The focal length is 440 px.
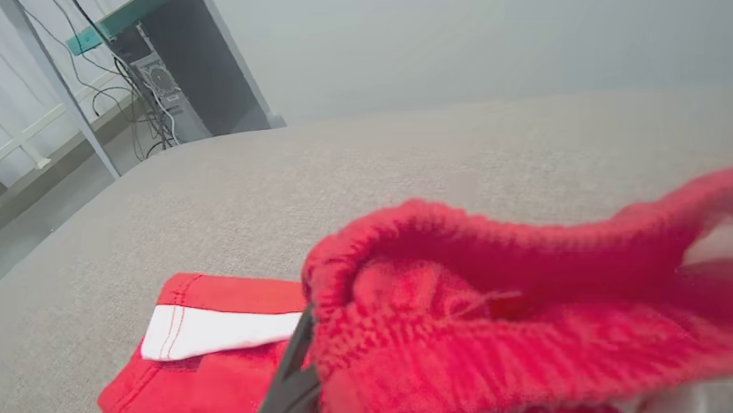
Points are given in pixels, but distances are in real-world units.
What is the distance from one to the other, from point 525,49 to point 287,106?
0.445m

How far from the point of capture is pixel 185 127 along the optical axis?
3.907 ft

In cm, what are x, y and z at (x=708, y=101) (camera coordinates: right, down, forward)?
(21.3, -6.5, 28.6)

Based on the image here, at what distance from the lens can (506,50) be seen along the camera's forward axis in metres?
0.596

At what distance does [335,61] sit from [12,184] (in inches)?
55.71

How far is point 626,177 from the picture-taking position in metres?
0.251

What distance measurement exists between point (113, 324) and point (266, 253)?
0.134m

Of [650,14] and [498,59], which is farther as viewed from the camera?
[498,59]

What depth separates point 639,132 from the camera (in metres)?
0.283

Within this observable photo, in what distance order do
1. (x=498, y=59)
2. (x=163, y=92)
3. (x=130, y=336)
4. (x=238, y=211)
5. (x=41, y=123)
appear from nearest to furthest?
(x=130, y=336) → (x=238, y=211) → (x=498, y=59) → (x=163, y=92) → (x=41, y=123)

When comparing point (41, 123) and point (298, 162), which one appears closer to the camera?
point (298, 162)

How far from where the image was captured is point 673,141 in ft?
0.873

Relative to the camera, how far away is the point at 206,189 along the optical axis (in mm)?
461

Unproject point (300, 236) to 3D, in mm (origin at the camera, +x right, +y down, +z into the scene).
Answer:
(-48, 22, 314)

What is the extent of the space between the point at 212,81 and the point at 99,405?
3.644 feet

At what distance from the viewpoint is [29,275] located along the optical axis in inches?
18.44

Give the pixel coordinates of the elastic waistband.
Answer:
(477, 345)

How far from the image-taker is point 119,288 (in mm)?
357
